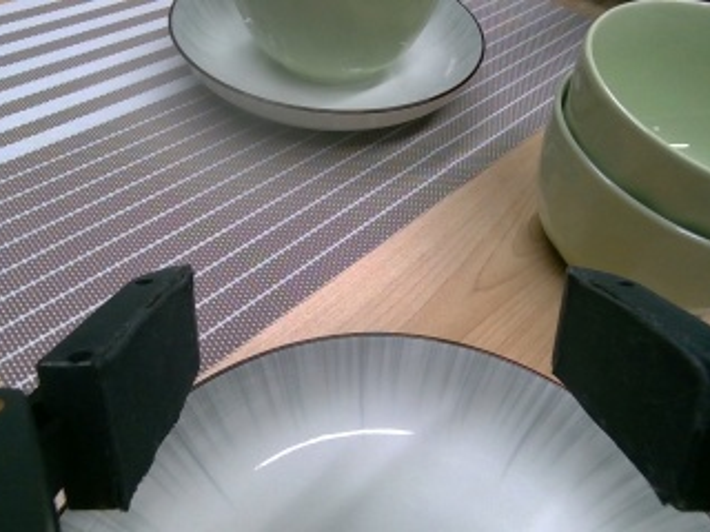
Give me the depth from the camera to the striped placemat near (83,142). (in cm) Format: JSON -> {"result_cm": 25.5}
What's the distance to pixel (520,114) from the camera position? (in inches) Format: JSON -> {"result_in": 13.7}
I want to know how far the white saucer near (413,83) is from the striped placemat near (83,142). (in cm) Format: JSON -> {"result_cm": 21.4}
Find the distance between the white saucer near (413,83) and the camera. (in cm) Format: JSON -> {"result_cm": 33.6}
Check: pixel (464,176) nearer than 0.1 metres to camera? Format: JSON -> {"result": false}
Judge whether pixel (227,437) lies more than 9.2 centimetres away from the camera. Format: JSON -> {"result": true}
